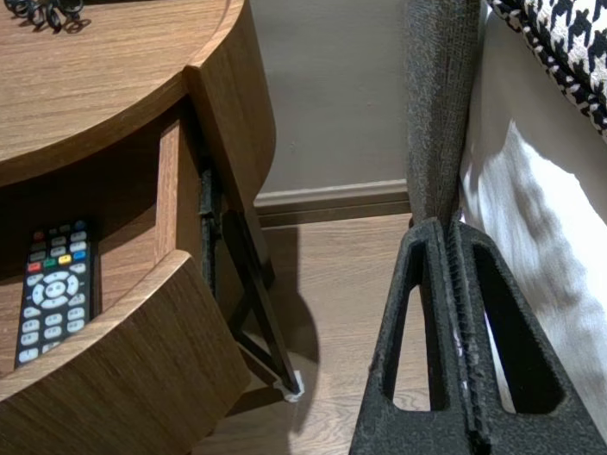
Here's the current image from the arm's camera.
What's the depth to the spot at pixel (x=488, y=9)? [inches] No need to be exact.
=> Approximately 18 in
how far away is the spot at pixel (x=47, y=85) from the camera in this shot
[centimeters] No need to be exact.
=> Approximately 43 cm
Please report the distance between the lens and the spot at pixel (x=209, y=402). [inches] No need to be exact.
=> Approximately 14 in
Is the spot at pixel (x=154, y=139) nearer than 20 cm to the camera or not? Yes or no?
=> No
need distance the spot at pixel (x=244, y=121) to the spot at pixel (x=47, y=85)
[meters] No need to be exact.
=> Approximately 0.14 m
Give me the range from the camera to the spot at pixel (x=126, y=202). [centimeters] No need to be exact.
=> Approximately 49 cm
